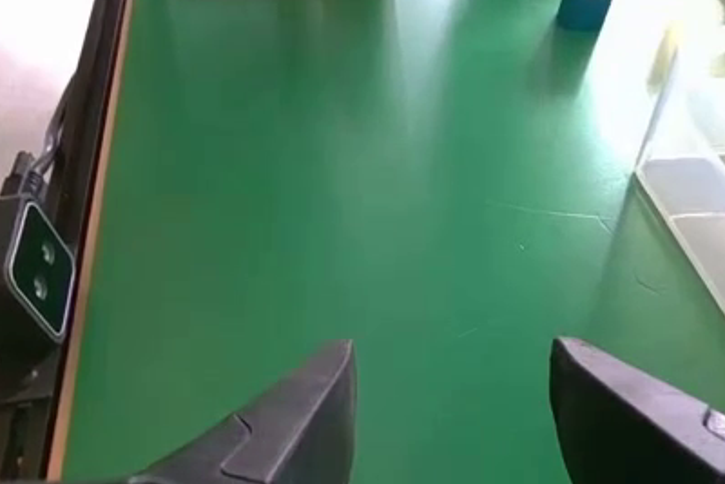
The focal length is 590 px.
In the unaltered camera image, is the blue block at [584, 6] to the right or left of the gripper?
right
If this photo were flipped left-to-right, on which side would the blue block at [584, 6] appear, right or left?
left
